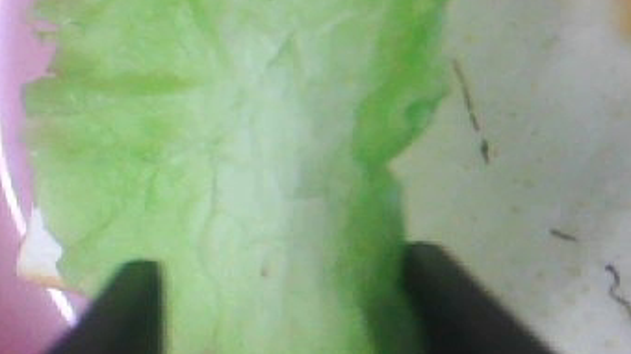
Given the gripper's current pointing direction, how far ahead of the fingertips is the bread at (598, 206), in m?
0.024

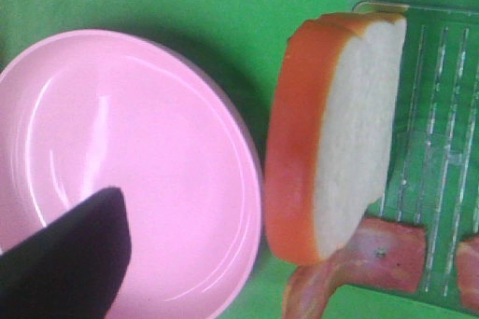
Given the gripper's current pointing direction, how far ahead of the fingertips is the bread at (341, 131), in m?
0.050

